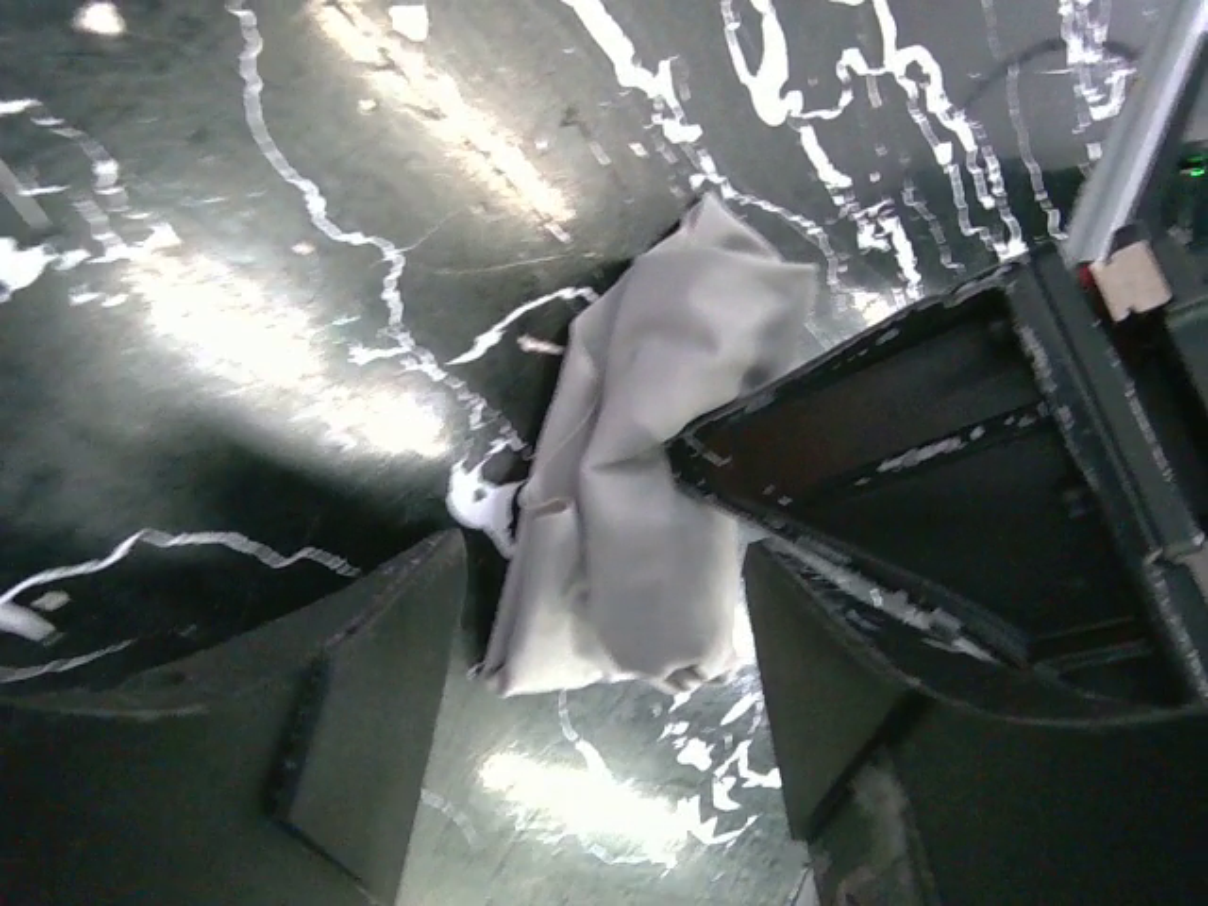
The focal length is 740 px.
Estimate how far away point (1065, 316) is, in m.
0.108
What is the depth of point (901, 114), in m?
0.230
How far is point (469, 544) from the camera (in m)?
0.155
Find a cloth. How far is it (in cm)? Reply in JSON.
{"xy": [623, 586], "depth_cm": 15.2}
